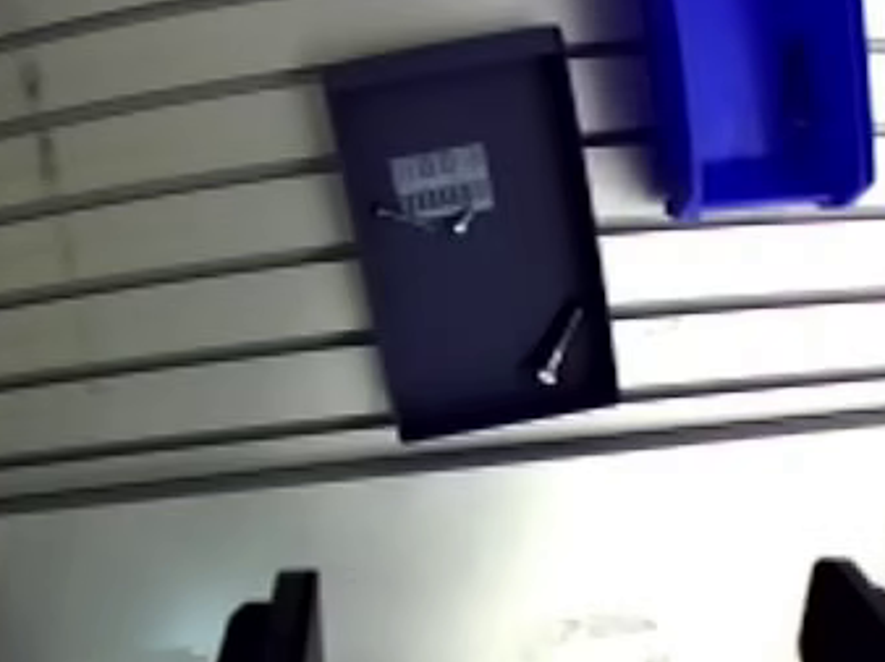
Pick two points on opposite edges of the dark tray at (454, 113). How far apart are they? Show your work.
Physical size ≈ 12.7 cm
Edge pixels: (362, 254), (591, 213)
Apparent size = √((591 − 362)² + (254 − 213)²) = 233 px
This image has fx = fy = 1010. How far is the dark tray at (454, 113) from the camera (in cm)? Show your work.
Distance from the camera = focal length × physical size / apparent size = 1010 × 12.7 / 233 = 55.1 cm
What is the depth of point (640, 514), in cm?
59.1
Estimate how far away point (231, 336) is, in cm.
56.6
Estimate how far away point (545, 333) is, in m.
0.556
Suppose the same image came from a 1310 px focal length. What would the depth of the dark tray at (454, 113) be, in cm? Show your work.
Distance from the camera = focal length × physical size / apparent size = 1310 × 12.7 / 233 = 71.4 cm
